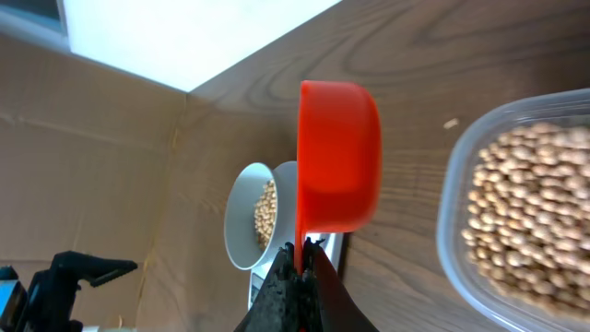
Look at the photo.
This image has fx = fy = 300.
<question>Report the depth value at point (469,136). (Unit: inches)</question>
<answer>6.8 inches.</answer>
<question>Report the depth value at point (405,28). (Unit: inches)</question>
<answer>12.6 inches.</answer>
<question>Report the depth value at point (359,256). (Unit: inches)</question>
<answer>12.0 inches.</answer>
<question>Report the depth value at point (44,273). (Unit: inches)</question>
<answer>13.4 inches.</answer>
